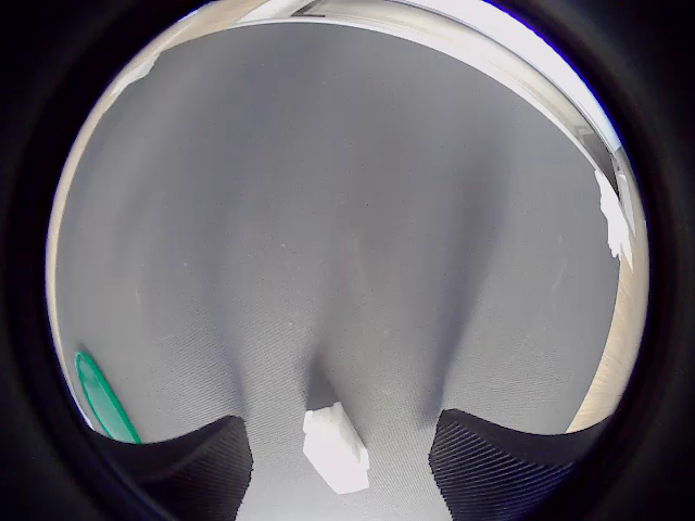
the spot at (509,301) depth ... 0.088 meters.
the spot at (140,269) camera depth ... 0.083 meters.
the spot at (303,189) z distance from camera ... 0.086 meters.
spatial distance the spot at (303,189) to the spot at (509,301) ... 0.074 meters.
